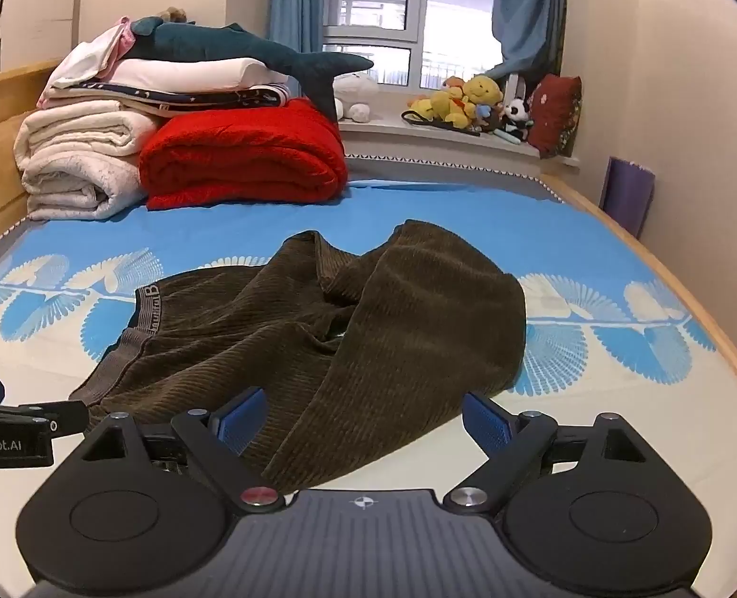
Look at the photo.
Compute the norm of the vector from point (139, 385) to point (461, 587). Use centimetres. 42.9 centimetres.
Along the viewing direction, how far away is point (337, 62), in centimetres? 79.4 centimetres.
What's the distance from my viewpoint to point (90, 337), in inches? 17.1 inches.
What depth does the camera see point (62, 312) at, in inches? 18.5 inches.
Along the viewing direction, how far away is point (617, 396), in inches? 15.9 inches.
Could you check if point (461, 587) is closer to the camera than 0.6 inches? No.
